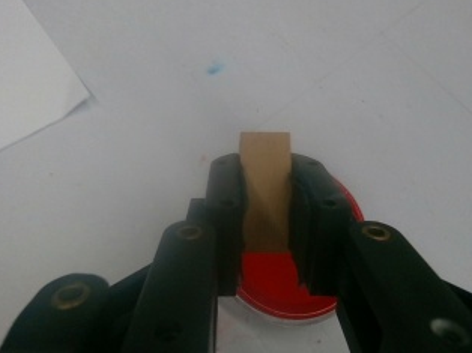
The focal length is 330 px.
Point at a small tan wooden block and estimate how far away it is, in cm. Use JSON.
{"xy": [265, 146], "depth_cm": 10.7}
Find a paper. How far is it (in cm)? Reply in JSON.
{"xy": [2, 86], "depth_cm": 17.7}
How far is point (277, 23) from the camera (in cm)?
22.1
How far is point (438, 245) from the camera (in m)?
0.181
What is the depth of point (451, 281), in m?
0.175
